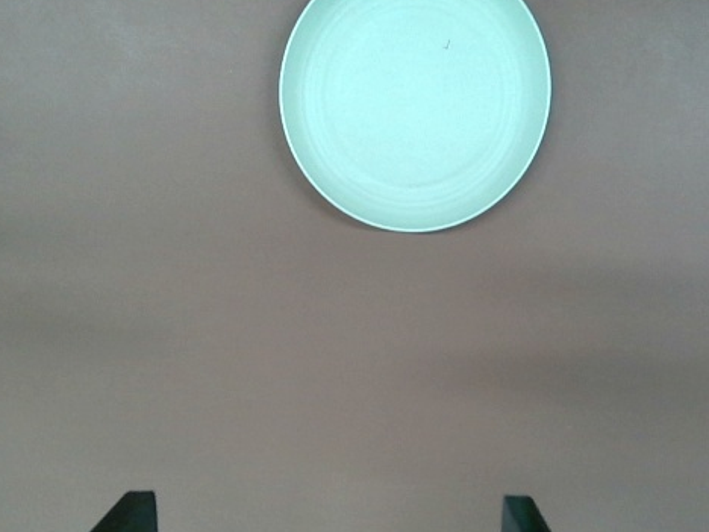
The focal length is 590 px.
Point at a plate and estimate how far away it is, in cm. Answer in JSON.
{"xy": [415, 79], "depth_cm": 50.0}
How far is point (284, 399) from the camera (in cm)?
58.2
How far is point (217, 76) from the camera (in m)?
0.51
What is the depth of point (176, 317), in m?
0.56
